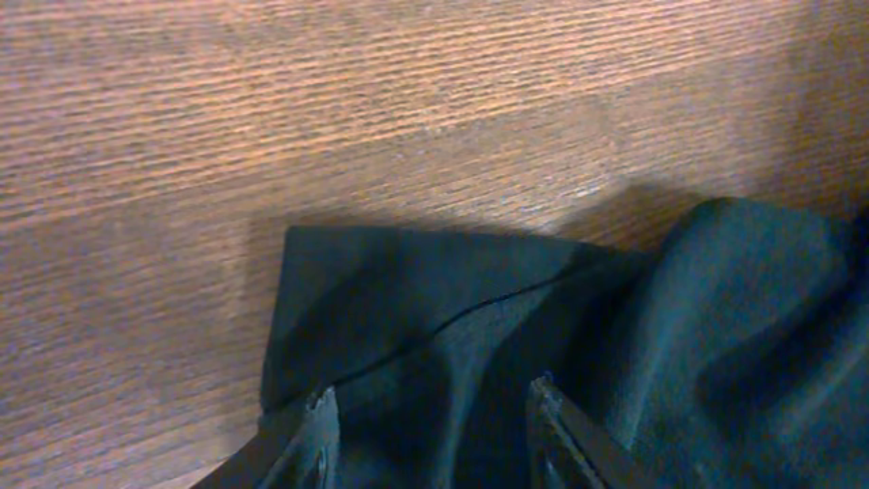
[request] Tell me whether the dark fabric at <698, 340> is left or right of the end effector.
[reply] Right.
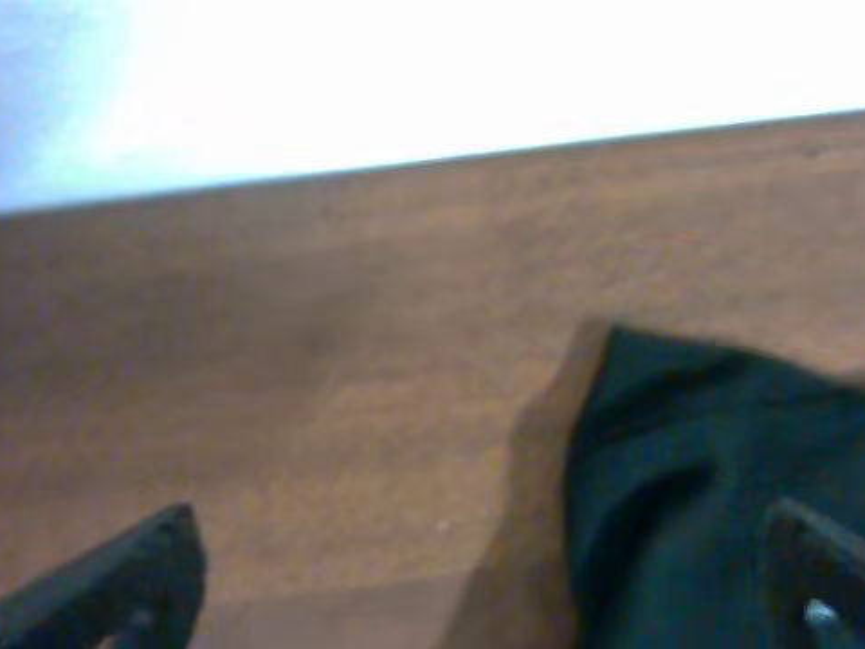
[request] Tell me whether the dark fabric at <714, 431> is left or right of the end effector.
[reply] Right.
